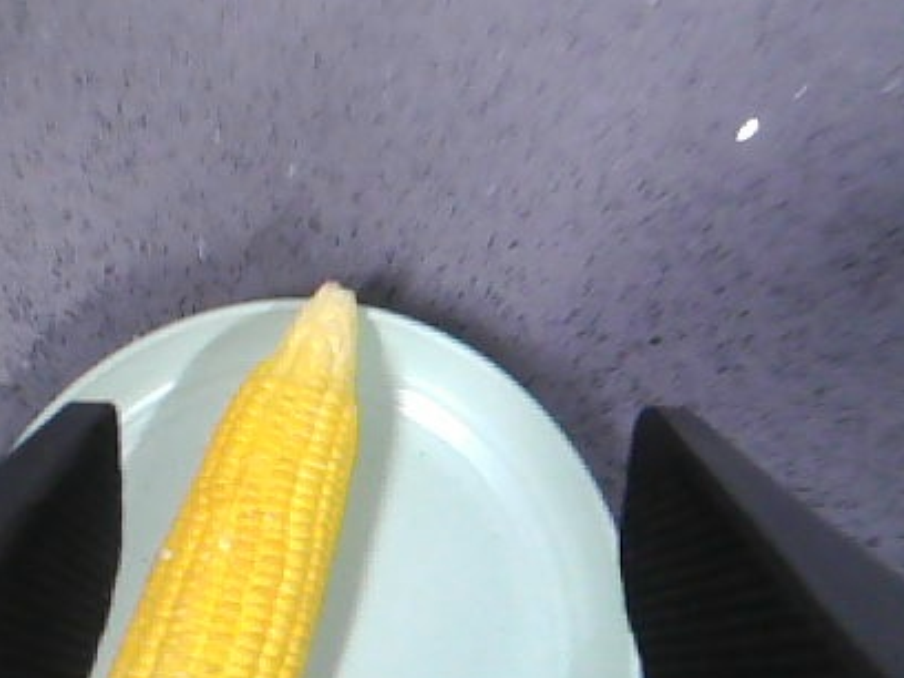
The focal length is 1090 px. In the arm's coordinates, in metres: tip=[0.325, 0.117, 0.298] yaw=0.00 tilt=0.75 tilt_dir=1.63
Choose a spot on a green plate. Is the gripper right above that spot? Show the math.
Green plate: pixel (473, 650)
Spot straight below the gripper: (400, 589)
Gap right in the picture ≈ 0.021 m
Gap up in the picture ≈ -0.016 m
Picture right, in the arm's axes = (cos(yaw), sin(yaw)) = (cos(0.00), sin(0.00)) = (1.000, 0.000)
Picture up, in the arm's axes = (-sin(yaw), cos(yaw)) = (0.000, 1.000)
Move = gap right * picture right + gap up * picture up = 0.021 * (1.000, 0.000) + (-0.016) * (0.000, 1.000) = (0.021, -0.016) m
Target = tip + move = (0.325, 0.117) + (0.021, -0.016) = (0.346, 0.101) m
Distance to move = sqrt(0.021^2 + (-0.016)^2) = 0.026 m
Lined up (within 0.02 m)? 0.026 >= 0.02, so no
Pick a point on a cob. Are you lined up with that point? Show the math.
Cob: pixel (207, 672)
Spot straight below the gripper: (400, 589)
Gap right in the picture ≈ -0.046 m
Gap up in the picture ≈ -0.022 m
Picture right, in the arm's axes = (cos(yaw), sin(yaw)) = (cos(0.00), sin(0.00)) = (1.000, 0.000)
Picture up, in the arm's axes = (-sin(yaw), cos(yaw)) = (0.000, 1.000)
Move = gap right * picture right + gap up * picture up = -0.046 * (1.000, 0.000) + (-0.022) * (0.000, 1.000) = (-0.046, -0.022) m
Target = tip + move = (0.325, 0.117) + (-0.046, -0.022) = (0.279, 0.095) m
Distance to move = sqrt((-0.046)^2 + (-0.022)^2) = 0.051 m
Lined up (within 0.02 m)? 0.051 >= 0.02, so no
